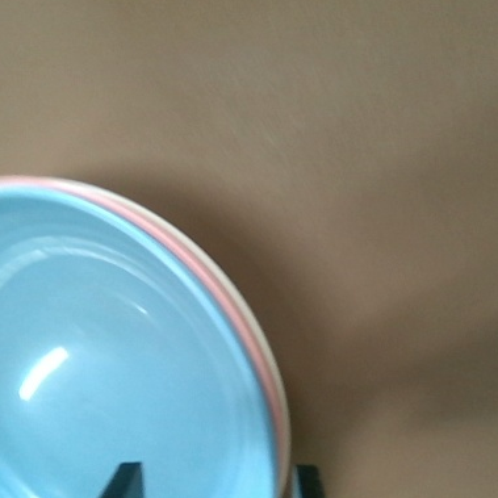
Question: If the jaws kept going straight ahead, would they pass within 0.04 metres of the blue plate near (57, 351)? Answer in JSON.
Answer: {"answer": false}

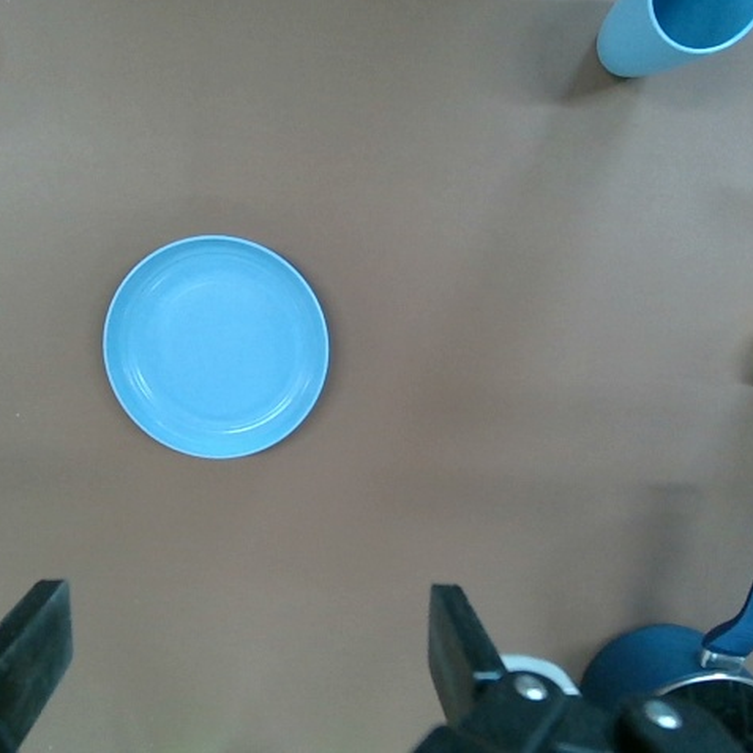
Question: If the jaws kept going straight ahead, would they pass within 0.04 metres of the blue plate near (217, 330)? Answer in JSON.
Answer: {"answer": false}

